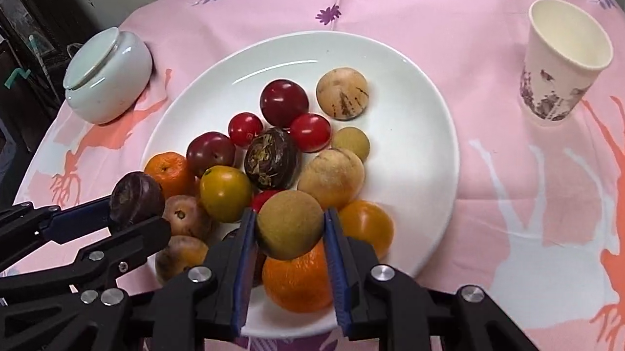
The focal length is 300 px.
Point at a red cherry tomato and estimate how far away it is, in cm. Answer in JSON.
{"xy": [246, 125], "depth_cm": 23.7}
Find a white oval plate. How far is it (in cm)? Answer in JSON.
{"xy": [411, 167], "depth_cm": 20.1}
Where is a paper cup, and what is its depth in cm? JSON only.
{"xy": [547, 76], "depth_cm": 14.7}
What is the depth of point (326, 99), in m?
0.227
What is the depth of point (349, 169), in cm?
17.5
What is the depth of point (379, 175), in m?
0.209
